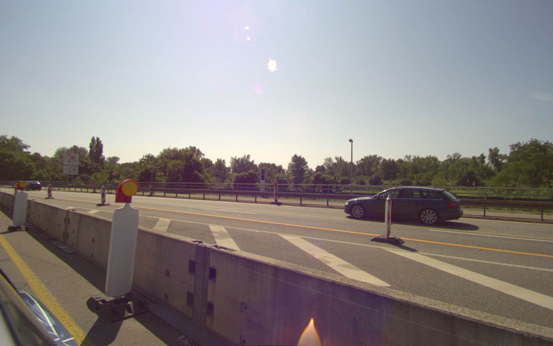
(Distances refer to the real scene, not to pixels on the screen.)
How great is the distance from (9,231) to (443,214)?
47.8 ft

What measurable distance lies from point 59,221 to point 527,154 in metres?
98.2

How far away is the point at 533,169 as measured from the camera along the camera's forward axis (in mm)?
67812

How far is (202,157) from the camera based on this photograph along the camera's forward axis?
37156 mm

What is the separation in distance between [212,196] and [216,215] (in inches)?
543

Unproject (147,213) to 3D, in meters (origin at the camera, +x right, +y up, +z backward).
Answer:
(-6.53, -2.12, -15.08)

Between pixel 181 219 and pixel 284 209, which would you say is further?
pixel 284 209

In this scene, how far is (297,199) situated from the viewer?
22705 millimetres

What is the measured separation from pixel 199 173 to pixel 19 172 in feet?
237

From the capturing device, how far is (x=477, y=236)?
8.94m

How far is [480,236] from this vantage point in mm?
8871

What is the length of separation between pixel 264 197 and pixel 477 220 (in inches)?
682

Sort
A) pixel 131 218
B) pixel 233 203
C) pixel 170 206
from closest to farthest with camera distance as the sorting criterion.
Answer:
pixel 131 218 → pixel 170 206 → pixel 233 203

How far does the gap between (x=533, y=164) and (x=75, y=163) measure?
10038 cm

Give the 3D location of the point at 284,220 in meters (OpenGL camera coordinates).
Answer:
(0.53, -2.03, -12.53)

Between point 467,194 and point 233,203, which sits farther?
point 233,203

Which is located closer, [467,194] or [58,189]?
[467,194]

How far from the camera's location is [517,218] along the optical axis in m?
12.7

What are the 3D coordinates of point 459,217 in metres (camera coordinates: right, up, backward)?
(6.81, -1.61, -10.45)

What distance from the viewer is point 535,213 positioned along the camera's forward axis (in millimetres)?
13616

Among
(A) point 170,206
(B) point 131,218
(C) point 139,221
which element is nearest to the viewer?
(C) point 139,221

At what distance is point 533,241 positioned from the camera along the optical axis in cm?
817

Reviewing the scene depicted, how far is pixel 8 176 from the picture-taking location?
77.6 m
